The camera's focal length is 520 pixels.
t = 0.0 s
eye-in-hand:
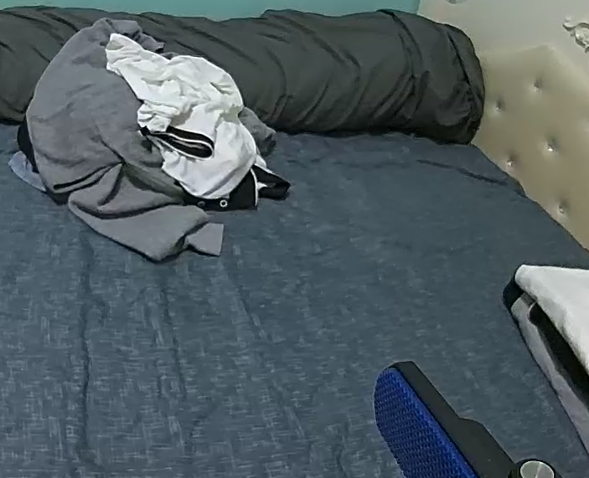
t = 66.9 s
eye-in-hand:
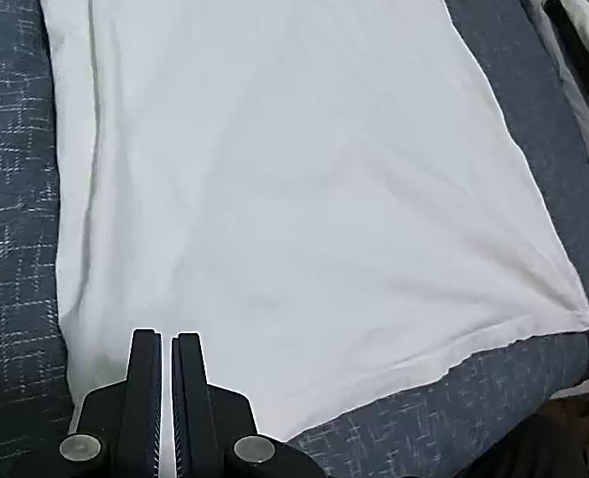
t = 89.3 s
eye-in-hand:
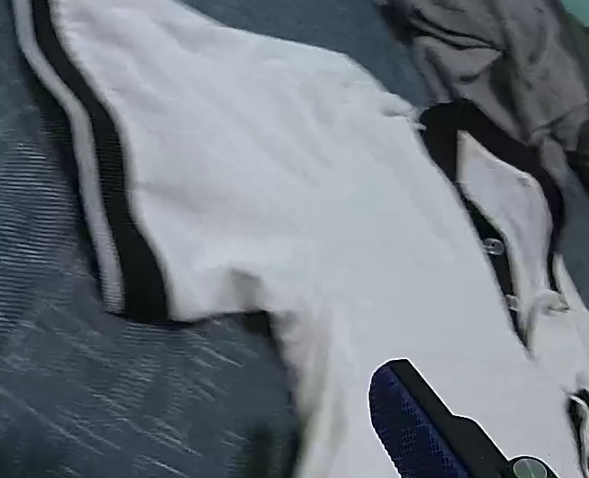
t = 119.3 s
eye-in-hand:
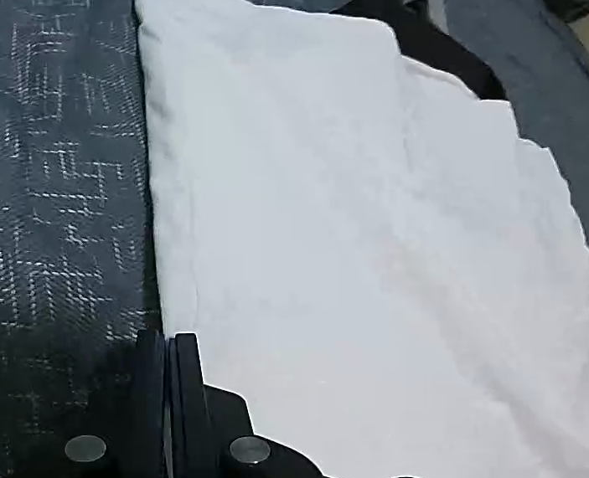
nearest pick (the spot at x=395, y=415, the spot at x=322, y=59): The spot at x=395, y=415
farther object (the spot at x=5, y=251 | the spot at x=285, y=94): The spot at x=285, y=94
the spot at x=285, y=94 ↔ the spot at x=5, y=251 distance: 0.131 metres
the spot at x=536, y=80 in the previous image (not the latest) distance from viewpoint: 0.562 metres
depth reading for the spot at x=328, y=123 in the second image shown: 0.306 metres
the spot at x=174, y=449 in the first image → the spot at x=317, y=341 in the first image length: 0.255 metres
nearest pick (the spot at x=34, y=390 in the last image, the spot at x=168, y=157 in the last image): The spot at x=34, y=390 in the last image
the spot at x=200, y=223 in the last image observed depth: 0.160 metres
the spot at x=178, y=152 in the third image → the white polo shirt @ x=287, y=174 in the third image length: 0.067 metres
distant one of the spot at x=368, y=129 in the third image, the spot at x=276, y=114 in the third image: The spot at x=368, y=129 in the third image
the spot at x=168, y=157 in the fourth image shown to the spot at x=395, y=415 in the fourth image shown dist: 0.125 metres
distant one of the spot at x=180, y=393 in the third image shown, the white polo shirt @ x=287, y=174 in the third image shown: The white polo shirt @ x=287, y=174 in the third image shown
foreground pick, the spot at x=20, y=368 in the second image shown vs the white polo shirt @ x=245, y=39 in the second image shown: The spot at x=20, y=368 in the second image shown
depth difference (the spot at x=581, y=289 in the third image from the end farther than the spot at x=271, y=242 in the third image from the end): 0.220 metres
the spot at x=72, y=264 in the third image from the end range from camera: 0.181 metres
